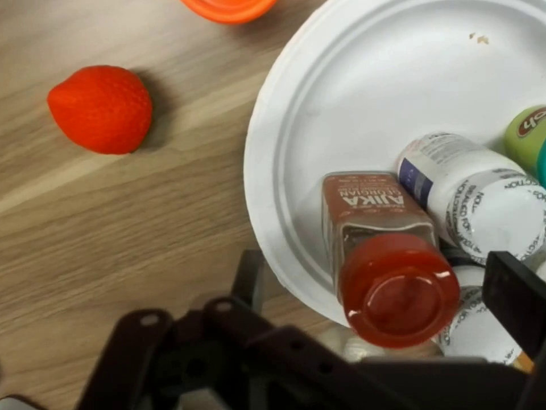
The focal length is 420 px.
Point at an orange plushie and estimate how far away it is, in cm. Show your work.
Position in the image: (101, 111)
Endpoints: (68, 137), (143, 84)
Span in pixels = sqrt((143 - 68)^2 + (137 - 84)^2) = 92 px
Actual span: about 4.4 cm
Distance = focal length * actual span / span in pixels = 420 * 4.4 / 92 = 20.1 cm
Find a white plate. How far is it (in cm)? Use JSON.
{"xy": [420, 79], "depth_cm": 22.8}
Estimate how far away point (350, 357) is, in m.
0.257
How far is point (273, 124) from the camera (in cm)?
21.6
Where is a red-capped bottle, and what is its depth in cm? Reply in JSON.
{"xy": [389, 256], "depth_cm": 14.8}
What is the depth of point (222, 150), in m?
0.243
